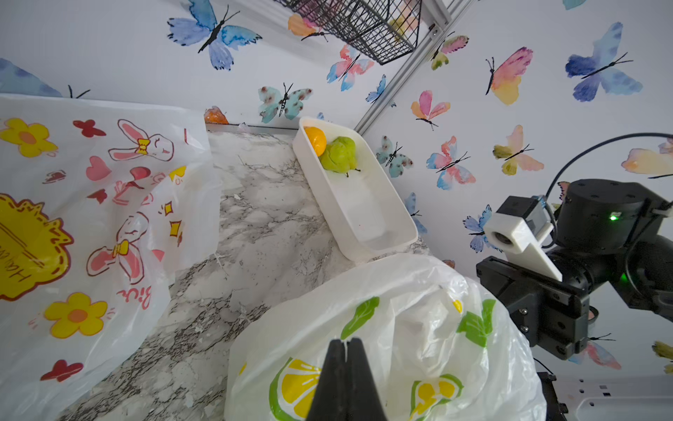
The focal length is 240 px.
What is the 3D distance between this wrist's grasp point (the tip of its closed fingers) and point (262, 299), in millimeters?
283

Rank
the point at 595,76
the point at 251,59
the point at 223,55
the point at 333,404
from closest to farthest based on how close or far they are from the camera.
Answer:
the point at 333,404, the point at 223,55, the point at 251,59, the point at 595,76

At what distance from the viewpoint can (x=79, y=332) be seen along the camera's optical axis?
18.8cm

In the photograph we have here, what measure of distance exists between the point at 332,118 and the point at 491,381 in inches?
28.06

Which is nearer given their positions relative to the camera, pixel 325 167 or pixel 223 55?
pixel 223 55

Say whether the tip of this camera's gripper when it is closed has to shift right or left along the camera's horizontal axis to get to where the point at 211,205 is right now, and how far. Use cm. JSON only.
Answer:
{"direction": "left", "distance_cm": 14.1}

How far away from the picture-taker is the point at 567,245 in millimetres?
249

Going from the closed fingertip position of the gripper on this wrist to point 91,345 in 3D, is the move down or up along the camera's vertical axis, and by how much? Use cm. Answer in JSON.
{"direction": "down", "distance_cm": 4.8}

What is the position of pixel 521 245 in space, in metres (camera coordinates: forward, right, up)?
(0.204, 0.158, -0.025)

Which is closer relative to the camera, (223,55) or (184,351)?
(184,351)

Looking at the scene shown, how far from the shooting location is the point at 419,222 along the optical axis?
0.83 meters

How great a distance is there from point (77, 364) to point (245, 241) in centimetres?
21.4

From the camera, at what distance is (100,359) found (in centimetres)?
19.4

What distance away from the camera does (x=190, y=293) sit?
296 mm

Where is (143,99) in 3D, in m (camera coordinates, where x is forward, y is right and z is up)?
(0.380, -0.317, 0.173)

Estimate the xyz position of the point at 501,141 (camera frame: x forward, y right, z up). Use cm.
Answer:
(65.2, 44.6, 19.0)

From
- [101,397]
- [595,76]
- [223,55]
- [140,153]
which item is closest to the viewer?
[101,397]

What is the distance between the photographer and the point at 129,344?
8.39 inches

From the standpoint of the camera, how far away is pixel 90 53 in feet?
0.99

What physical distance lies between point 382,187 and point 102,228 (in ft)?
1.88

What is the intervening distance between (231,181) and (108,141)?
0.542 feet

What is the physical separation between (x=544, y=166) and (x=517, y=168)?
0.06m

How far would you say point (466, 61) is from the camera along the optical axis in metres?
0.67

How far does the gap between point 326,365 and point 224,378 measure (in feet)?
0.88

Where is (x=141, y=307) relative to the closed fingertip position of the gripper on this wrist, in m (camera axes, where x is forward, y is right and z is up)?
(0.129, -0.189, -0.033)

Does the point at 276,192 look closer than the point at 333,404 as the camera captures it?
No

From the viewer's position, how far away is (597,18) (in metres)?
0.51
